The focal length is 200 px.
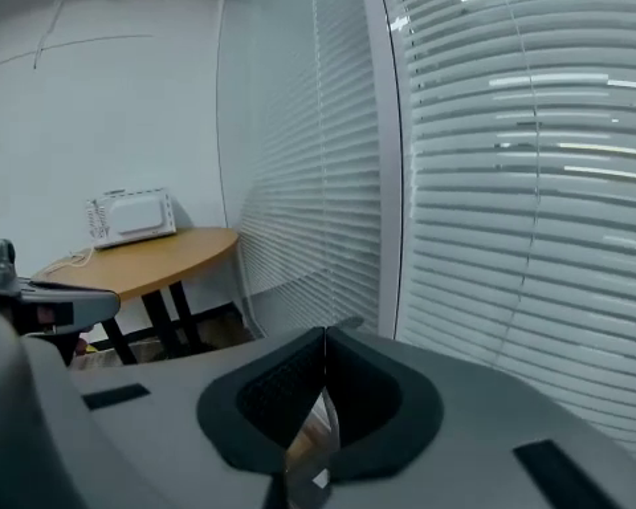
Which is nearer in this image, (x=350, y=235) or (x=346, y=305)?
(x=350, y=235)

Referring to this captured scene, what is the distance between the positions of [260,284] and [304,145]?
63.8 centimetres

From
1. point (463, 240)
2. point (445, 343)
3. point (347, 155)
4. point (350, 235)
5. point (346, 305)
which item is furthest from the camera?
point (346, 305)

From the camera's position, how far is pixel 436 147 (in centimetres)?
19.5

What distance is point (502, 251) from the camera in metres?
0.171

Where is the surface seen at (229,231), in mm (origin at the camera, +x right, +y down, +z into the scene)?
(-412, -103, 891)

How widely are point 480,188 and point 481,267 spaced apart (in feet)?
0.297

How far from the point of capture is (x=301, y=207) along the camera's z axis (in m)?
0.455

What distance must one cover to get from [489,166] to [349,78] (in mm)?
257

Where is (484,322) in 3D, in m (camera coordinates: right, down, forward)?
(0.207, 0.091, 0.203)

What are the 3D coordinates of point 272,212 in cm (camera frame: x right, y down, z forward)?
(-13.8, -12.4, 58.6)

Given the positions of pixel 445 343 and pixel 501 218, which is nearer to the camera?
pixel 501 218

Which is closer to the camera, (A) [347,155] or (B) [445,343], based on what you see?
(B) [445,343]

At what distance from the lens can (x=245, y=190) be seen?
2.359ft

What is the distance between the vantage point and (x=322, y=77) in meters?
0.294

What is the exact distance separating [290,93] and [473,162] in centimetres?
41.4

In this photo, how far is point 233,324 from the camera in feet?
4.402

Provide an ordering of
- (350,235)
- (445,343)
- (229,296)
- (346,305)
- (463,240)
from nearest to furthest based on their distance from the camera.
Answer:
(463,240) → (445,343) → (350,235) → (346,305) → (229,296)

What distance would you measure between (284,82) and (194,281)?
129.2 centimetres

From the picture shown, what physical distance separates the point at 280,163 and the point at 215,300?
4.058ft

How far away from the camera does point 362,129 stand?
10.62 inches

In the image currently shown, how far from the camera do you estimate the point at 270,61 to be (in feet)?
1.308

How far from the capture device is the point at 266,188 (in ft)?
1.887
